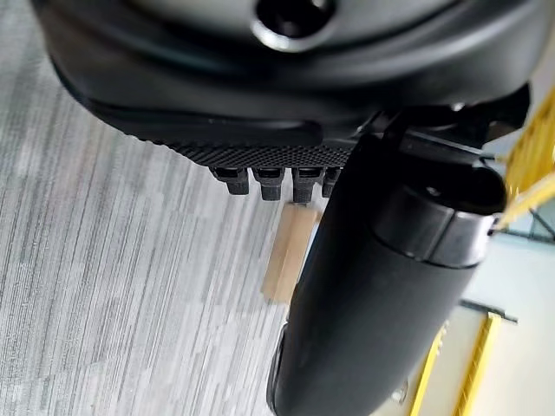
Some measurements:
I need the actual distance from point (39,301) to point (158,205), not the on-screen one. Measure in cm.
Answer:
33.4
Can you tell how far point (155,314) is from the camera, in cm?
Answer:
83.2
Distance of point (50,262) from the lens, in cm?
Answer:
57.0
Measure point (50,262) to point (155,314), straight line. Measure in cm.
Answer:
34.8
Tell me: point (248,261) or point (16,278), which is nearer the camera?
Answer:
point (16,278)
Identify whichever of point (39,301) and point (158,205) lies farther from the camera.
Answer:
point (158,205)
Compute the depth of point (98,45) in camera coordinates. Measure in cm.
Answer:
4.7
